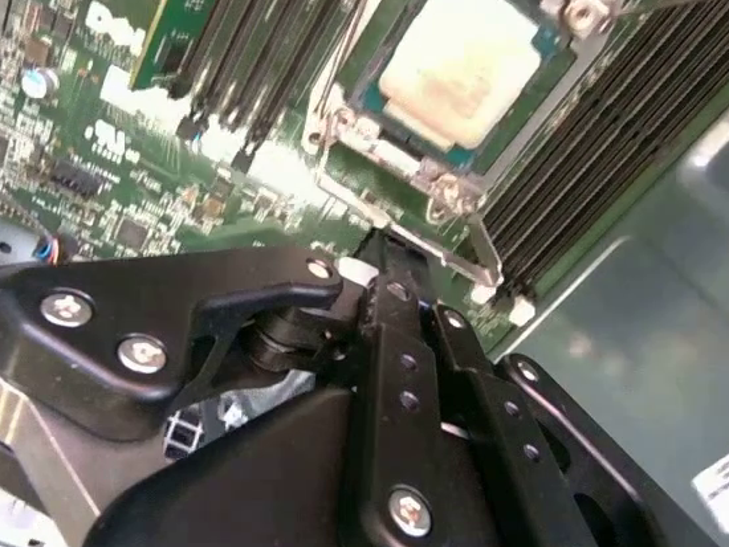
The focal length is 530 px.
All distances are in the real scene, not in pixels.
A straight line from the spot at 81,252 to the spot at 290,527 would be 19.6 centimeters long.
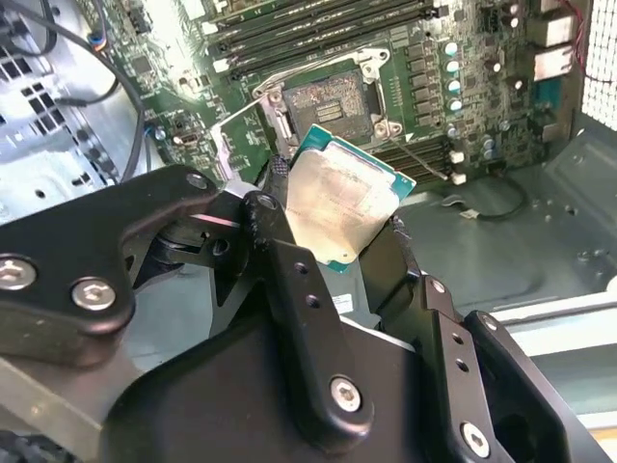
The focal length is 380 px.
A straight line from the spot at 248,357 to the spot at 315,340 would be 1.2 centimeters long.
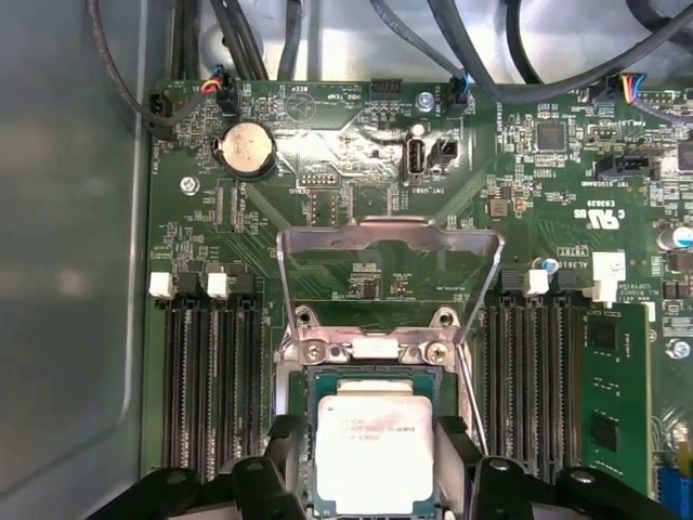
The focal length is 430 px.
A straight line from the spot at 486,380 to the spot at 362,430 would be 5.2 centimeters long.
